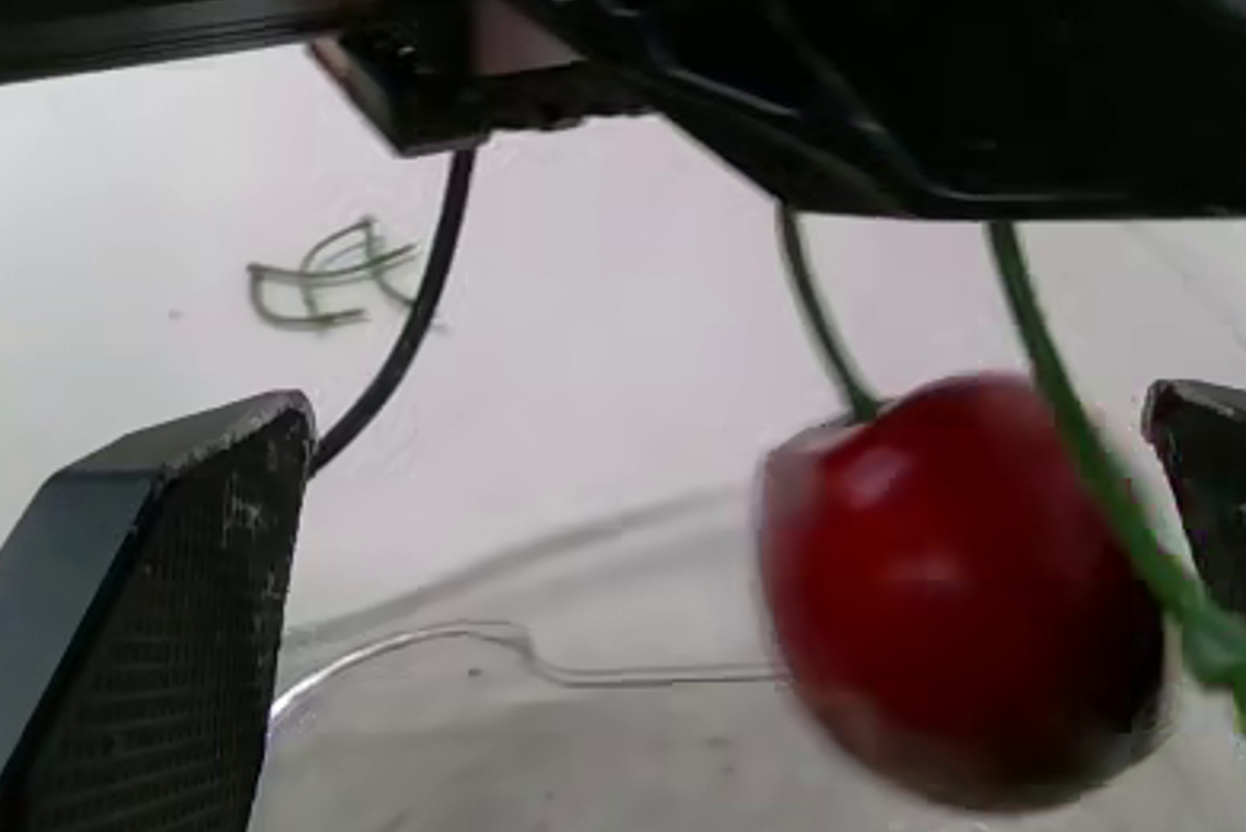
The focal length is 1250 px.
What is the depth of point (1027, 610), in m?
0.072
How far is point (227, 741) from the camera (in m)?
0.078
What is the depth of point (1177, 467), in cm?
9.9
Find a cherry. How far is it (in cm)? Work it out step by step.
Pixel: (954, 584)
Edges: (852, 428), (1054, 790)
Apparent size = √((1054 − 852)² + (790 − 428)²) = 415 px
Real size ≈ 2.5 cm
Distance = focal length × real size / apparent size = 1250 × 2.5 / 415 = 7.5 cm
